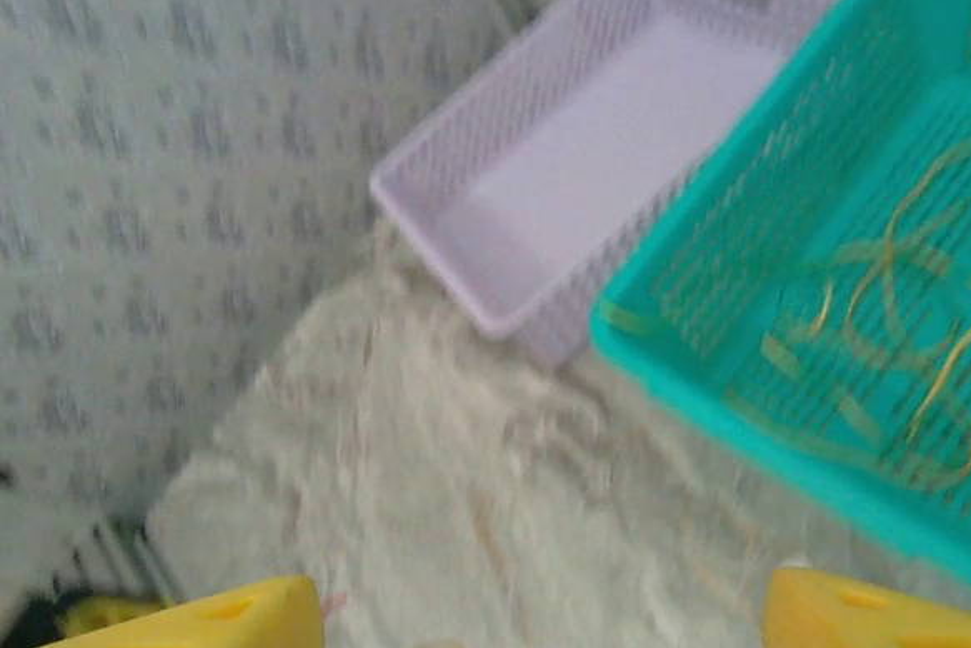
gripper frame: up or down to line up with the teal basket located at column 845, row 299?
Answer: Down.
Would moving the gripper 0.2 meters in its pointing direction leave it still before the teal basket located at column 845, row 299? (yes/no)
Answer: Yes.
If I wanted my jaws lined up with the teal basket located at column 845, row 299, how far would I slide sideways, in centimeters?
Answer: 19.8 centimeters right.
